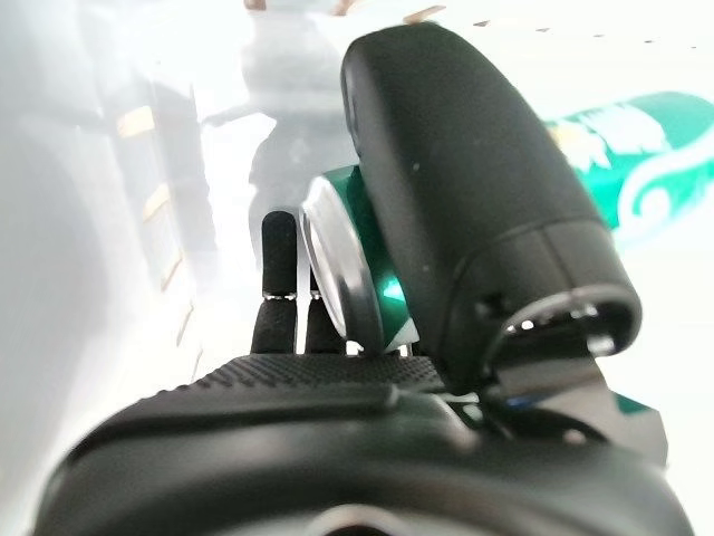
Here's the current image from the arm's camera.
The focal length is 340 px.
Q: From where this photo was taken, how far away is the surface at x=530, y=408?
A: 0.052 meters
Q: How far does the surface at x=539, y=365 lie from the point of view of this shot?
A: 0.054 meters
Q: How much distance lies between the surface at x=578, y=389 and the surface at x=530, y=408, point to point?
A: 0.008 meters
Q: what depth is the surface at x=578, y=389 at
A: 0.052 meters
